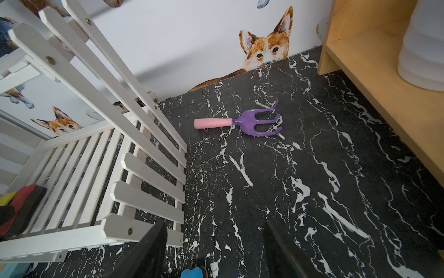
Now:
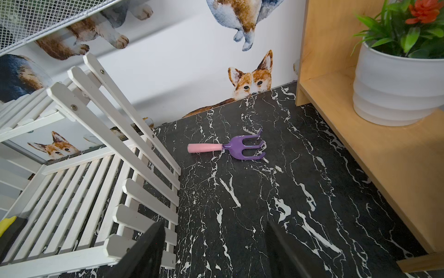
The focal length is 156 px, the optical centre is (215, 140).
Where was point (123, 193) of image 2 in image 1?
[123, 169]
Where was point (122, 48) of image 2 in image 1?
[117, 7]
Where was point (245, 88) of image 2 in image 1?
[259, 56]
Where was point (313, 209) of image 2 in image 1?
[336, 190]
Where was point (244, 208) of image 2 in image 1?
[257, 187]
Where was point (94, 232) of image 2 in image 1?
[95, 209]
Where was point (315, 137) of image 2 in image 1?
[341, 109]
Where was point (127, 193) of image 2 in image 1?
[127, 168]
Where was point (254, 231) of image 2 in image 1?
[267, 211]
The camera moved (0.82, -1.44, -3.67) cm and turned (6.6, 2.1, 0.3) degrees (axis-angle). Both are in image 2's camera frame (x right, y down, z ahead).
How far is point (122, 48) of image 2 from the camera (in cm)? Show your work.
Same point in image 1: (117, 7)
Lens distortion: small, but non-square pixels can throw off triangulation
Estimated depth: about 43.8 cm
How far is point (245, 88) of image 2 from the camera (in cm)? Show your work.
Same point in image 1: (259, 56)
Lens distortion: small, but non-square pixels can throw off triangulation
Estimated depth: about 55.3 cm
